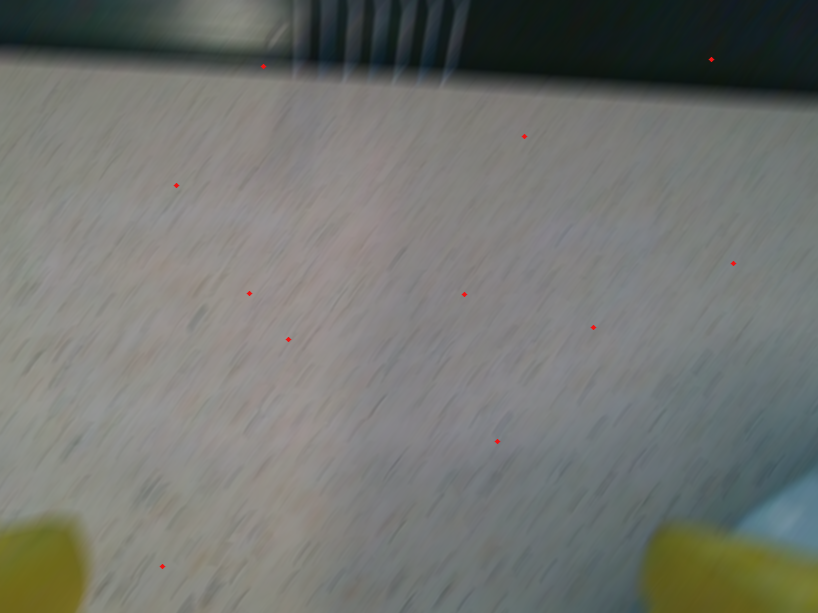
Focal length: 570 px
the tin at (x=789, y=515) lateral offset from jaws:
Right 8 cm
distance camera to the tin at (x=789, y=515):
11 cm
